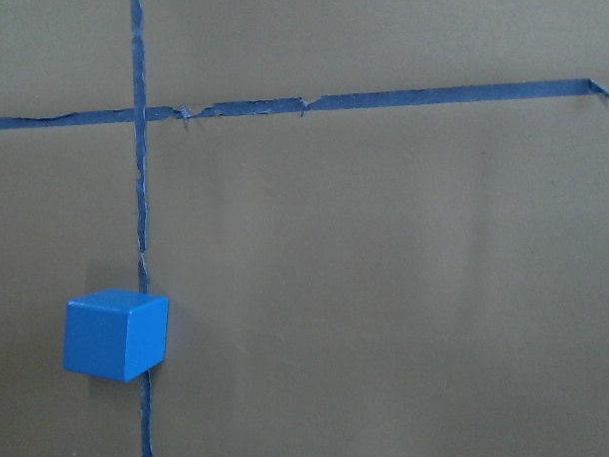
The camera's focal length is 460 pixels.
Guess how far the spot at pixel (128, 445) is from the lens. A rough figure will do.
14 inches
Depth reading at the spot at pixel (398, 274)? A rough figure will do.
12 inches
how far is the spot at pixel (126, 81) from the spot at pixel (462, 51) in real life
A rough figure will do.
10 inches
